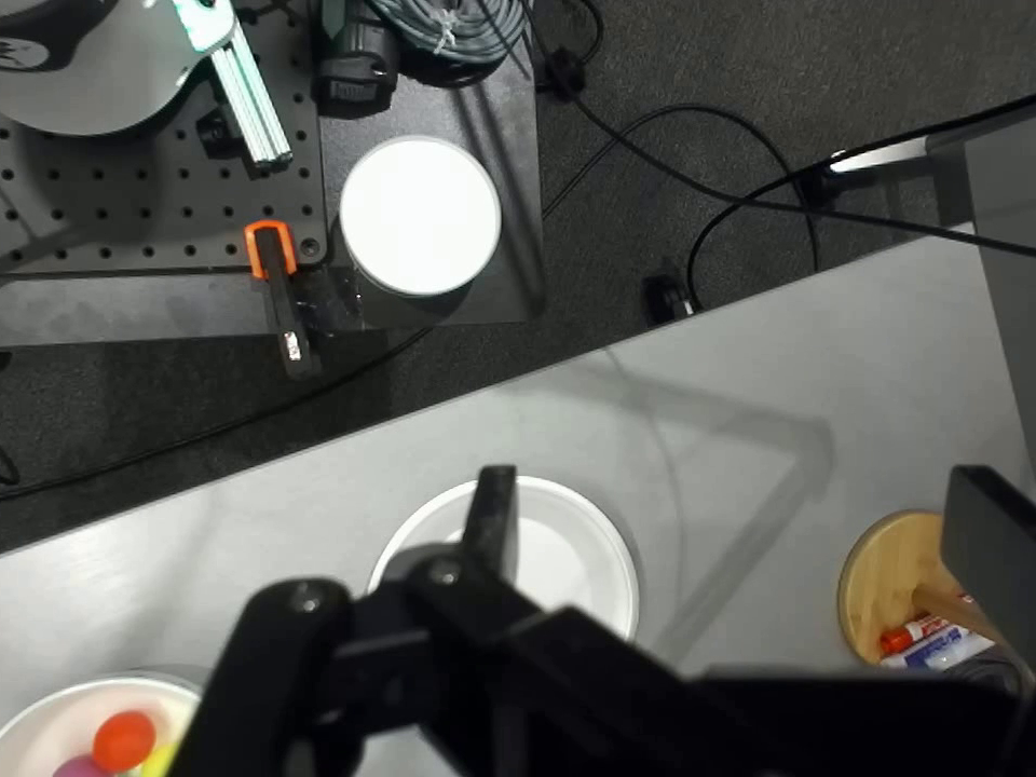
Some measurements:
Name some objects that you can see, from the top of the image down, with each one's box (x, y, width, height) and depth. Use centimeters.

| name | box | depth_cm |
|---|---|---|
| white round container | [339, 136, 163, 161] | 52.7 |
| orange black clamp | [245, 220, 74, 160] | 53.2 |
| white plate | [369, 476, 270, 163] | 66.8 |
| red marker | [880, 615, 69, 41] | 74.0 |
| red ball | [92, 711, 63, 62] | 55.6 |

